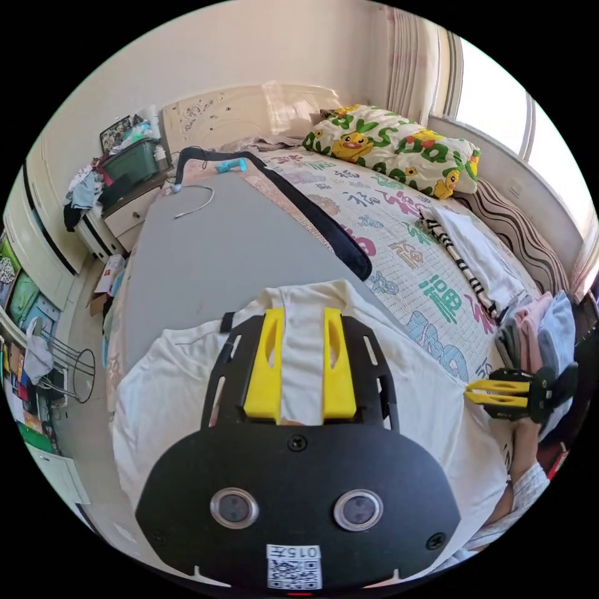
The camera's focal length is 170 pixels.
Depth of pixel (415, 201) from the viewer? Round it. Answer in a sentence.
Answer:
The distance between the lens and pixel (415, 201) is 59 cm.
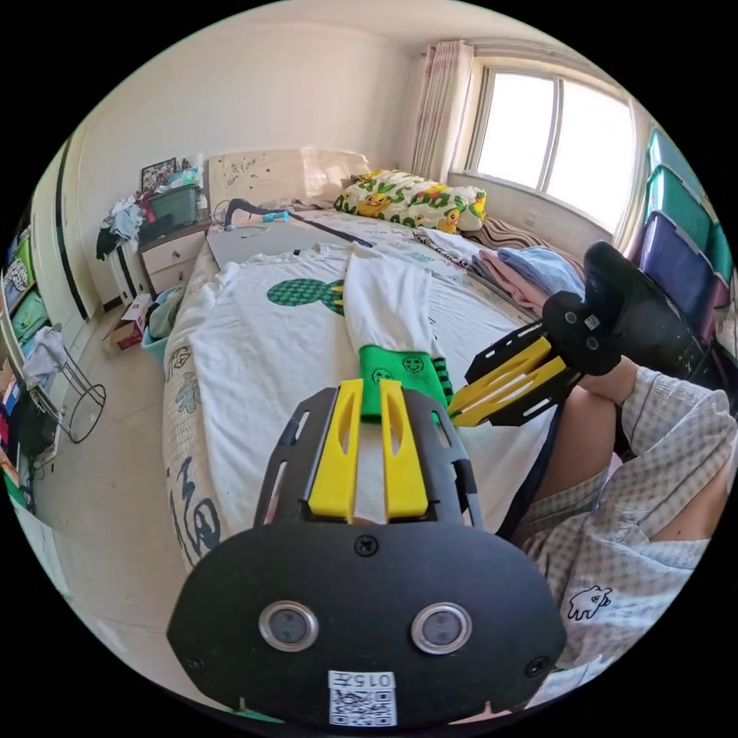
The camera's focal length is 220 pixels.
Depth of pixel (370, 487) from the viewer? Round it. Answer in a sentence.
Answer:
The distance between the lens and pixel (370, 487) is 19 cm.
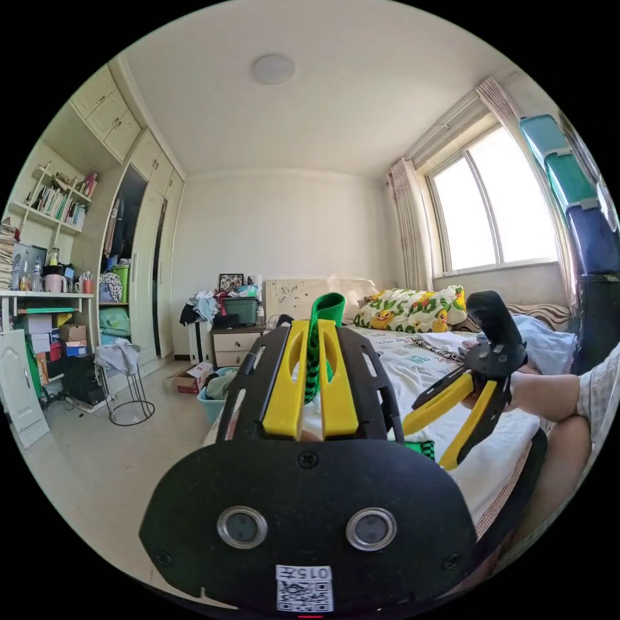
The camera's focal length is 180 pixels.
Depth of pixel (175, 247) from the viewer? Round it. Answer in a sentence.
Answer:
The distance between the lens and pixel (175, 247) is 240 cm.
